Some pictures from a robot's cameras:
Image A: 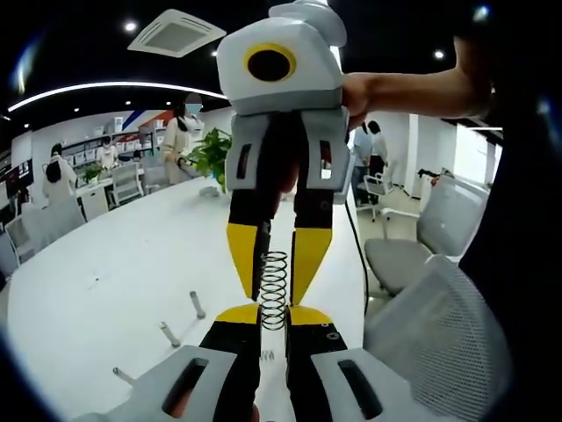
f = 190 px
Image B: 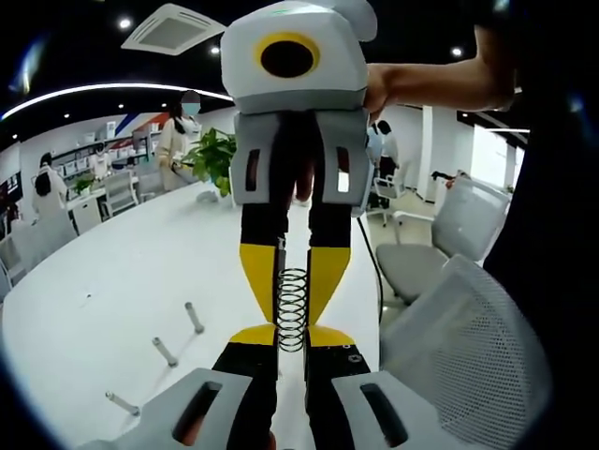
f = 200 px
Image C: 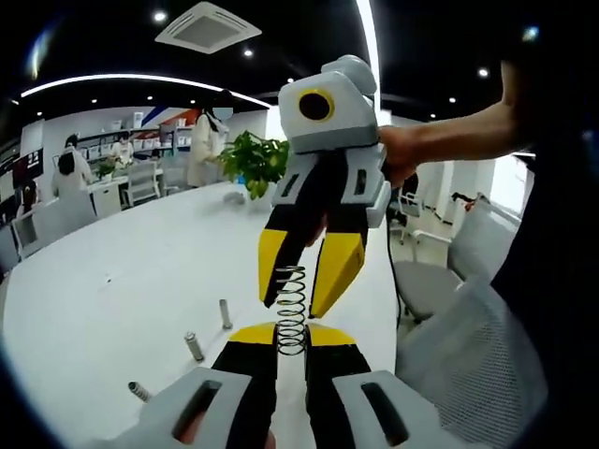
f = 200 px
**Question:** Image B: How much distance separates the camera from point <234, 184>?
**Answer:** 10.8 cm

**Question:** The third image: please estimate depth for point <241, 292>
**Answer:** 36.1 cm

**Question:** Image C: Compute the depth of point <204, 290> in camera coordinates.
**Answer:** 35.3 cm

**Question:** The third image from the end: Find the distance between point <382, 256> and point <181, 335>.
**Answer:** 98.7 cm

